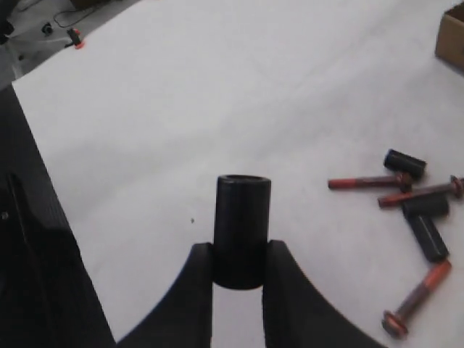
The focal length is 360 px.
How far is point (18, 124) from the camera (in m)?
0.55
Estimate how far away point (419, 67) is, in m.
0.41
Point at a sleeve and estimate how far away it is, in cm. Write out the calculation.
Position in the image: (243, 210)
Endpoints: (214, 230), (268, 234)
Size in the image = √((268 − 214)² + (234 − 230)²) = 54 px
Physical size ≈ 1.7 cm
Distance = focal length × physical size ÷ size in the image = 360 × 1.7 ÷ 54 = 11.3 cm
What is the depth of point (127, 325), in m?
0.34
